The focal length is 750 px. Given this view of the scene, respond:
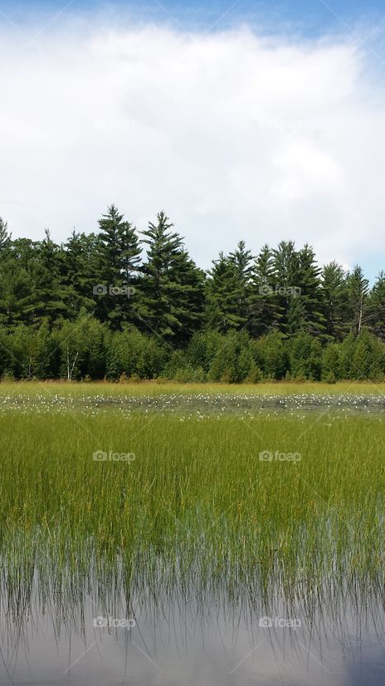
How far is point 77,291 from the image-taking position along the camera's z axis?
5534 cm

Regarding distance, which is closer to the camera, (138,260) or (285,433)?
(285,433)

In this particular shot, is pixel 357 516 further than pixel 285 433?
No

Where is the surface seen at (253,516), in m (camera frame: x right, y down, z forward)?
(0.68, 1.92, 8.15)

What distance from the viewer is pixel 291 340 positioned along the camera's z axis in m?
56.3

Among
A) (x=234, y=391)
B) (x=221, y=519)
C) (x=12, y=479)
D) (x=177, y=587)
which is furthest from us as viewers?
(x=234, y=391)

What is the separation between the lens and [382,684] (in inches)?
178

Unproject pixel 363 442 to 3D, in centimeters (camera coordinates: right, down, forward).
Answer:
(336, 195, 1465)

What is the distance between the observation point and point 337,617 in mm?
5750

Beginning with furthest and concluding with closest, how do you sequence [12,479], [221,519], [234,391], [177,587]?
1. [234,391]
2. [12,479]
3. [221,519]
4. [177,587]

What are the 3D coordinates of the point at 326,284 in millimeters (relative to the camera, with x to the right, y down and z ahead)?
(12514, -5394, 71148)

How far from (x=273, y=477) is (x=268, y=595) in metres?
3.90

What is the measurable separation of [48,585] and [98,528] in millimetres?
1487

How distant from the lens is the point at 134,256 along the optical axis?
56461 millimetres

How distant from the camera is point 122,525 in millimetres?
7722

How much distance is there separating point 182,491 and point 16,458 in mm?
3030

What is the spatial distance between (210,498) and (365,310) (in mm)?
69784

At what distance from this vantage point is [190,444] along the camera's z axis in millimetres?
13515

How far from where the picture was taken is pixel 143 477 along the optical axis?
32.8ft

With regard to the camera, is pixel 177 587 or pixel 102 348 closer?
pixel 177 587

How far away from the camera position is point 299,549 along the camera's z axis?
7202 mm

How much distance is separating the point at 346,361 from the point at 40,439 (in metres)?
44.2

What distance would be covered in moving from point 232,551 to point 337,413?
1735 cm
